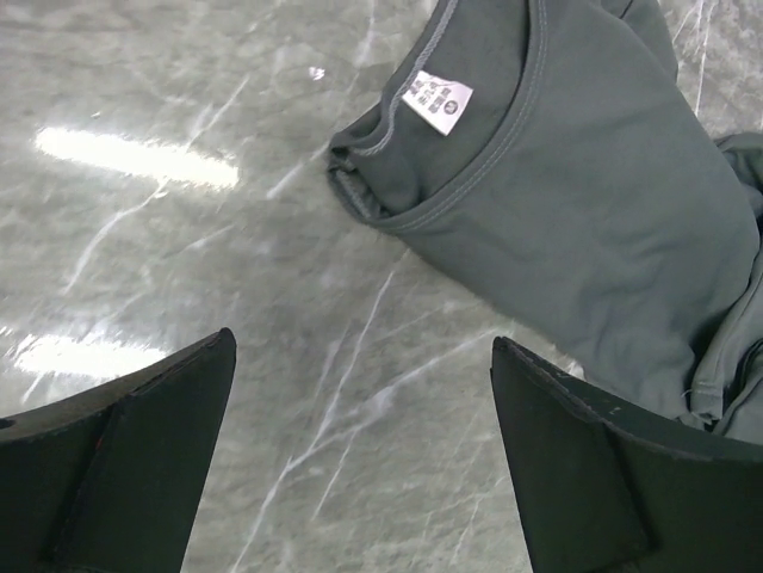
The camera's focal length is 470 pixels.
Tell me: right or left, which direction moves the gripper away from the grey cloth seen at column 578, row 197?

left

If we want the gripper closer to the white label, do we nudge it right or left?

right

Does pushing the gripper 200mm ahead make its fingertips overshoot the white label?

yes

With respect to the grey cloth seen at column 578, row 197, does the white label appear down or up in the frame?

up

